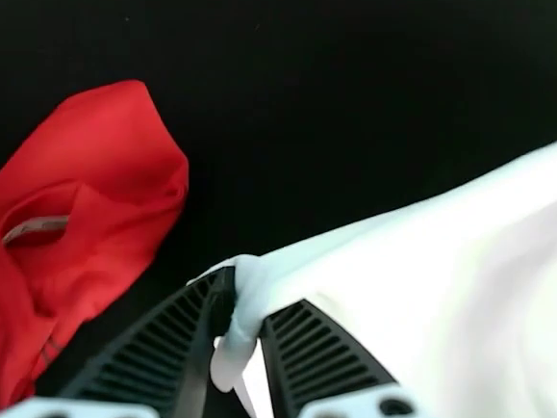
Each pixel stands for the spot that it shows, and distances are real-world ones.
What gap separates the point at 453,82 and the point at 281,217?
126mm

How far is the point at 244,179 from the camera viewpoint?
26.8 cm

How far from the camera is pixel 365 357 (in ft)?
0.294

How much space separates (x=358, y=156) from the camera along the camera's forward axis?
255 millimetres

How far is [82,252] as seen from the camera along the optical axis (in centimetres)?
23.4

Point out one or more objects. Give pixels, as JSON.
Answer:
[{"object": "red shirt", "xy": [73, 220]}]

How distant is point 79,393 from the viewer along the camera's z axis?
7.9 cm

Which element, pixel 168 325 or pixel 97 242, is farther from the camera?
pixel 97 242

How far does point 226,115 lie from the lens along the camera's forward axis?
0.276 m

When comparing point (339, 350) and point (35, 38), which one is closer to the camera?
point (339, 350)

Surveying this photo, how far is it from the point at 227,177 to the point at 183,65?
8.4cm

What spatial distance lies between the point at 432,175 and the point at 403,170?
1.6 cm

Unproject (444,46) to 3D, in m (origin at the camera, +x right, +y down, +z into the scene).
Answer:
(0.098, -0.095, 0.258)

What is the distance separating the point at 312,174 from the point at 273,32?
0.099 metres

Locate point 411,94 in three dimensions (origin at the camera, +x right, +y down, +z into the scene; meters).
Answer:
(0.077, -0.066, 0.255)

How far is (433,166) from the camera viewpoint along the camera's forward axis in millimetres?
245

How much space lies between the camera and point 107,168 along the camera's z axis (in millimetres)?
251
